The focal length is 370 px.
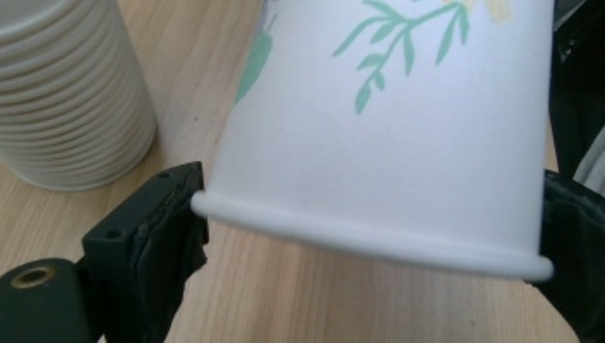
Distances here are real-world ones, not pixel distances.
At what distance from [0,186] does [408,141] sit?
0.20m

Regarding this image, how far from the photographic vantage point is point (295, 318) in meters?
0.17

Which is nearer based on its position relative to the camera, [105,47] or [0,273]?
[105,47]

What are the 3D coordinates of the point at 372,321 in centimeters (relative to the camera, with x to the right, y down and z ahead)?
(3.3, 7.0, 17.1)

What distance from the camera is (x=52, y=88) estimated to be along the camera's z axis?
121 mm

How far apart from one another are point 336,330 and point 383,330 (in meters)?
0.02

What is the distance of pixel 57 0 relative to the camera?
0.10 m

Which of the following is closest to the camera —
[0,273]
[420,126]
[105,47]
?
[420,126]

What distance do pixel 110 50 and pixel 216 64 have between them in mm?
93

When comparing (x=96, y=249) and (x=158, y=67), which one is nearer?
(x=96, y=249)

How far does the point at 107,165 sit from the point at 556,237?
0.564 feet

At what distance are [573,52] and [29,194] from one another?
0.42 meters

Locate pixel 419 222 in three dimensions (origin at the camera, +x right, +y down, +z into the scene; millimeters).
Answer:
(18, 8, 55)

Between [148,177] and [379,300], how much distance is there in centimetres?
12.8

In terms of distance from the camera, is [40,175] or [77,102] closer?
[77,102]

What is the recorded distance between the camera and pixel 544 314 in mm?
185

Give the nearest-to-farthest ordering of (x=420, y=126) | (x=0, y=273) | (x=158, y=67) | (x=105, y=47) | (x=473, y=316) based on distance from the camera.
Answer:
(x=420, y=126) < (x=105, y=47) < (x=0, y=273) < (x=473, y=316) < (x=158, y=67)

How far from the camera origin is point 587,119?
0.29 meters

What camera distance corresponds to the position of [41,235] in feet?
0.55

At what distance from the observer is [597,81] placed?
1.020ft

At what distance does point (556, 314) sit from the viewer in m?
0.19

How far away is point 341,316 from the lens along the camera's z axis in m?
0.17

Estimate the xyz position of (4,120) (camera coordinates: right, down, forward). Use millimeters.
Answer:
(-99, -17, 126)
